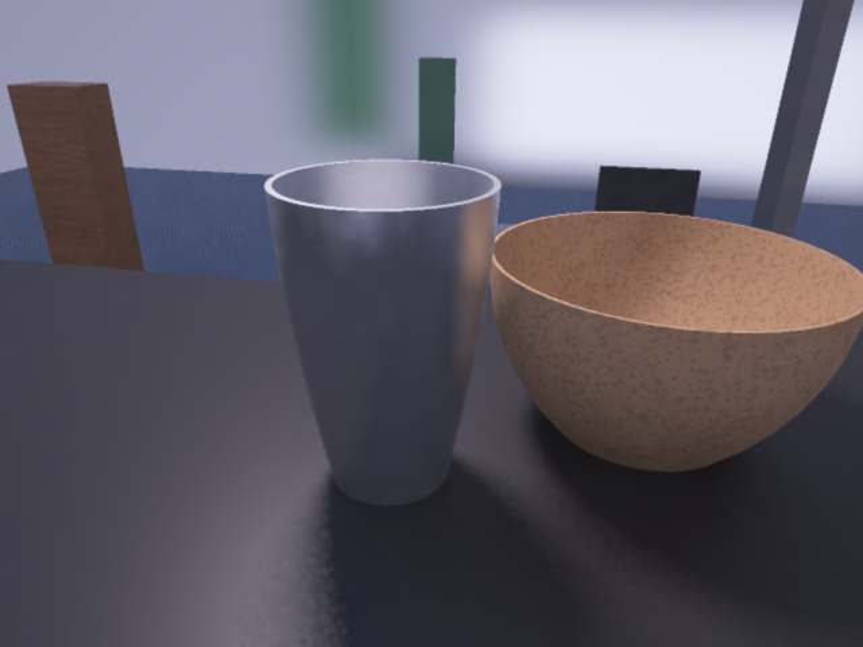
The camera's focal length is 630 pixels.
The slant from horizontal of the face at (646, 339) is 88 deg.
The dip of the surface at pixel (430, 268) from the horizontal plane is 85 deg.
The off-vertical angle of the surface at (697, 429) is 22 deg.
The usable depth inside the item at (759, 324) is 0.095 m.
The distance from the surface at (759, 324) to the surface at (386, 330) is 0.255 m.
